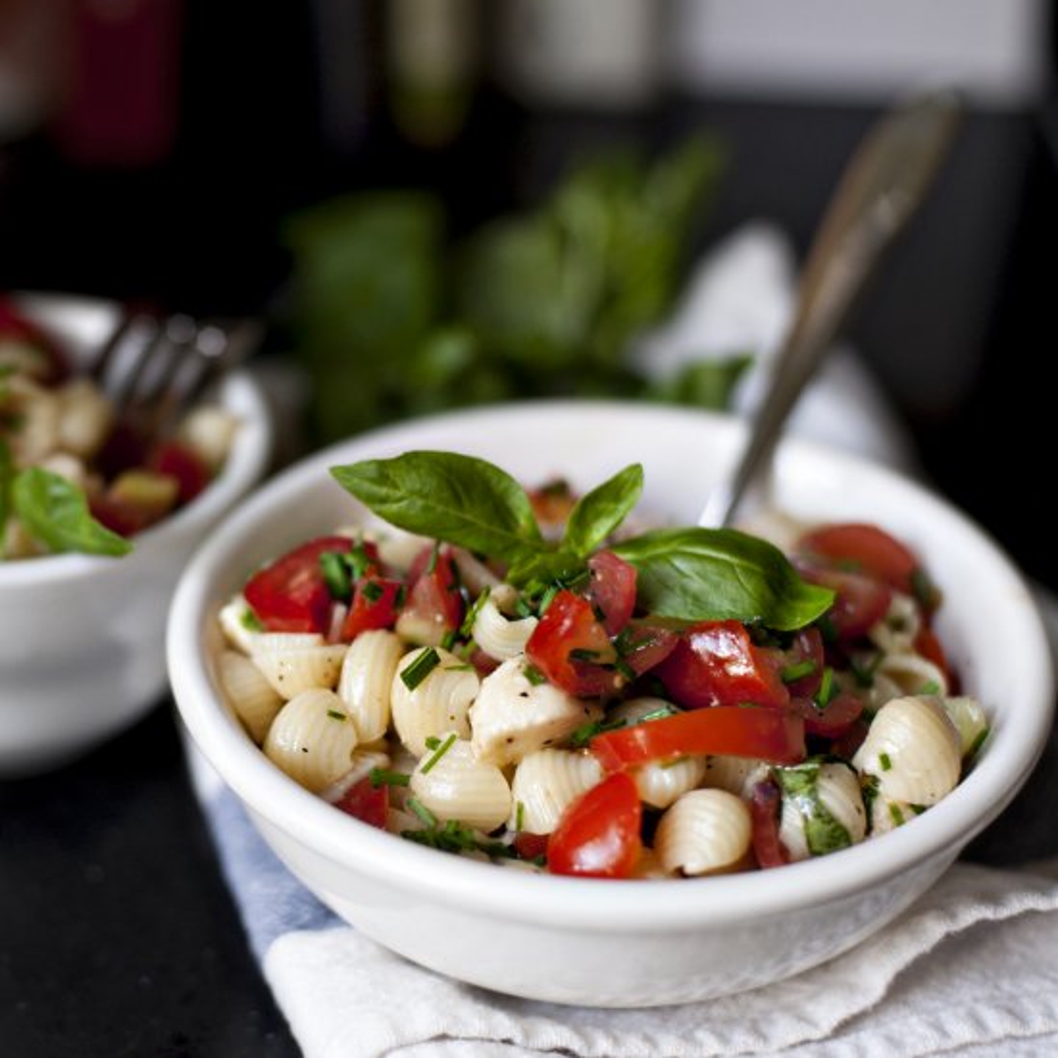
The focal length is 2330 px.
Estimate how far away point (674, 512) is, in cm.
50.7
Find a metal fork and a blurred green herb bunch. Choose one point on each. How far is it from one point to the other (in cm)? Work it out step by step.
Metal fork: at (168, 364), depth ≈ 53.4 cm
Blurred green herb bunch: at (499, 295), depth ≈ 66.4 cm
Gap across the image ≈ 8.0 cm
Depth gap = 66.4 - 53.4 = 13.0 cm
Total distance = √(gap across the image² + depth gap²) = √(8.0² + 13.0²) = 15.3 cm
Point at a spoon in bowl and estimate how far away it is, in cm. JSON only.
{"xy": [845, 266], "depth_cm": 54.1}
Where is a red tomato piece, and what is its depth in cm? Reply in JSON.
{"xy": [706, 737], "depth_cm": 40.6}
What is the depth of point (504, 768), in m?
0.418
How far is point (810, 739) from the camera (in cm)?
42.5
